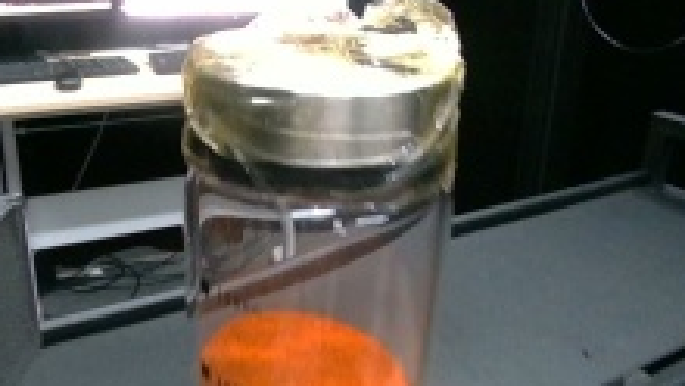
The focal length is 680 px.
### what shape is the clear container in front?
it's a cylinder.

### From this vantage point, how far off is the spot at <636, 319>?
24.7 centimetres

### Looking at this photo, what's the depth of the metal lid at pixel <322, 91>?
11.0 centimetres

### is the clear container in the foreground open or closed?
it's closed, with a lid on top.

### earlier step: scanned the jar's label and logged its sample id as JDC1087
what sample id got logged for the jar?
the logged sample id was JDC1087.

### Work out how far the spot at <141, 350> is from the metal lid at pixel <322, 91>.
13.7 centimetres

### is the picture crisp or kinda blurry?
it's kinda blurry and low-res.

